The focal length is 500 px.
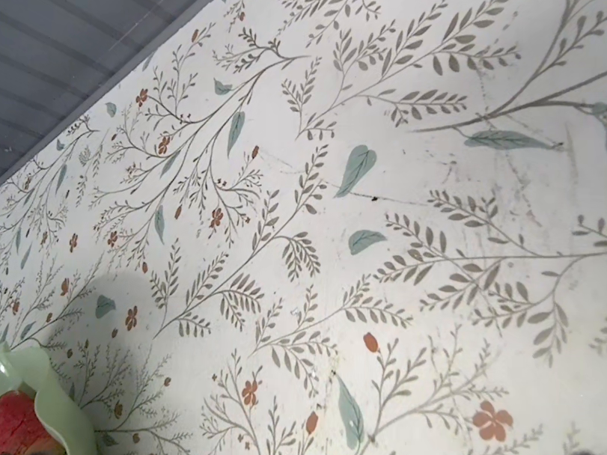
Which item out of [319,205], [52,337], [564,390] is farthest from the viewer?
[52,337]

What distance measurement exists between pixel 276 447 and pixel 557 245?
0.168 meters

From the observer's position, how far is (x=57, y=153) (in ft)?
1.860

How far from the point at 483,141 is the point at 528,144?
0.021 meters

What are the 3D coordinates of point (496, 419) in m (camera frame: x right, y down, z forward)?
(0.076, 0.070, 0.200)

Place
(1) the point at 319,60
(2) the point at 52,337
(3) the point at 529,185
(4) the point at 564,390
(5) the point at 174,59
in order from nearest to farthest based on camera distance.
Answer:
(4) the point at 564,390 → (3) the point at 529,185 → (1) the point at 319,60 → (5) the point at 174,59 → (2) the point at 52,337

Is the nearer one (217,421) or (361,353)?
(361,353)

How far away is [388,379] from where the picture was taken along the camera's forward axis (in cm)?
23.5

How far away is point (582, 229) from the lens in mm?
192

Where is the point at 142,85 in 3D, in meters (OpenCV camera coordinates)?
(-0.150, -0.125, 0.468)

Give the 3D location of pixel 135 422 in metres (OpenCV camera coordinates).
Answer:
(-0.114, 0.123, 0.356)

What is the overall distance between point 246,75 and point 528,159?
21.8 cm

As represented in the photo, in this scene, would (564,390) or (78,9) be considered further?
(78,9)

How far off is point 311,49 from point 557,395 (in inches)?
9.15

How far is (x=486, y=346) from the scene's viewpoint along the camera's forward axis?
20.9 cm

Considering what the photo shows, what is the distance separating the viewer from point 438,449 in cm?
21.3

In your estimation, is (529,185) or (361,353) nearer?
(529,185)

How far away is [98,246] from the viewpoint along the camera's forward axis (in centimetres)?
45.3

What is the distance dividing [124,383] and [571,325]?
30.5 centimetres

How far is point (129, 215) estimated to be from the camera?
1.403 ft

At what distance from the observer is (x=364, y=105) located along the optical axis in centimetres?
28.1

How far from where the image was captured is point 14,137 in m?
0.667
